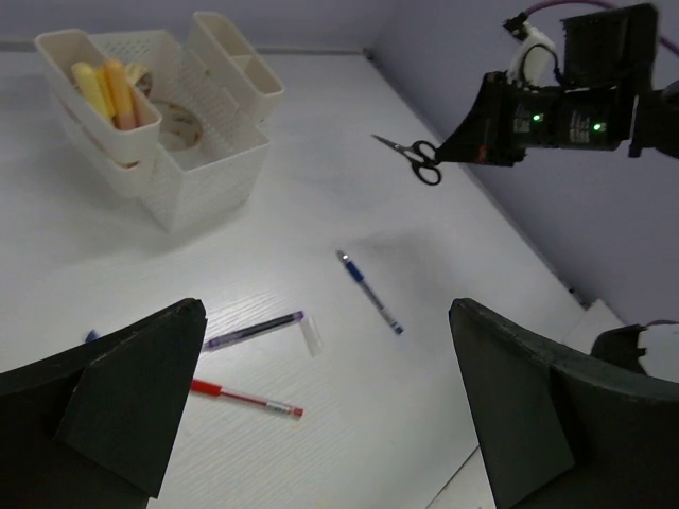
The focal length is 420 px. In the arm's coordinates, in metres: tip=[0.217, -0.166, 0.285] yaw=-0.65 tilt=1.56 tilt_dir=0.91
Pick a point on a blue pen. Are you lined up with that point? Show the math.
Blue pen: pixel (350, 265)
Spot straight below the gripper: (196, 464)
Offset right in the picture: about 0.146 m
Offset up in the picture: about 0.253 m
Picture right, in the arm's axes = (cos(yaw), sin(yaw)) = (cos(-0.65), sin(-0.65)) = (0.796, -0.605)
Picture up, in the arm's axes = (-sin(yaw), cos(yaw)) = (0.605, 0.796)
Move = offset right * picture right + offset up * picture up = 0.146 * (0.796, -0.605) + 0.253 * (0.605, 0.796) = (0.269, 0.113) m
Target = tip + move = (0.217, -0.166) + (0.269, 0.113) = (0.486, -0.053) m
Length of the move = sqrt(0.269^2 + 0.113^2) = 0.292 m
Lined up (within 0.02 m)? 0.292 >= 0.02, so no
